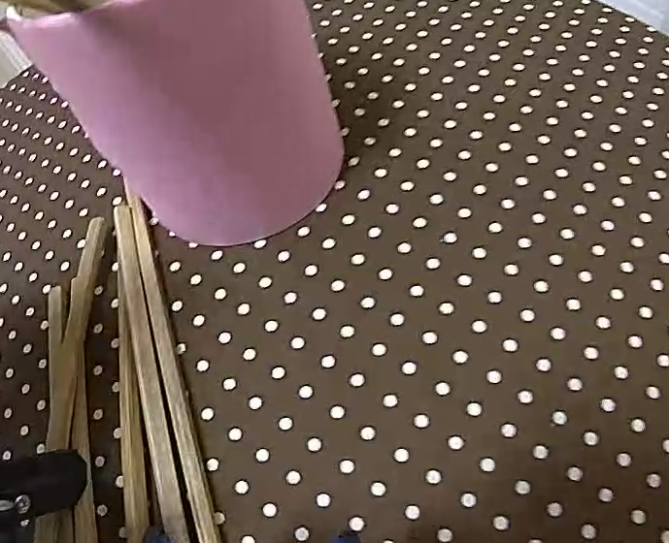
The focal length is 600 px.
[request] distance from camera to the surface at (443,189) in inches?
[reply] 8.6 inches
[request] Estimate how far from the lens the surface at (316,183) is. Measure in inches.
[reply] 8.3 inches
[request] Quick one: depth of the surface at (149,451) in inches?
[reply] 7.1 inches
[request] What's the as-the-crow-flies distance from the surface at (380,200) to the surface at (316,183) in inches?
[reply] 1.0 inches
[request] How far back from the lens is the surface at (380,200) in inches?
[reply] 8.6 inches
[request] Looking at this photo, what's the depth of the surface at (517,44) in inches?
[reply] 10.3 inches
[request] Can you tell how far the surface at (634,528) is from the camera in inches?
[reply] 5.8 inches
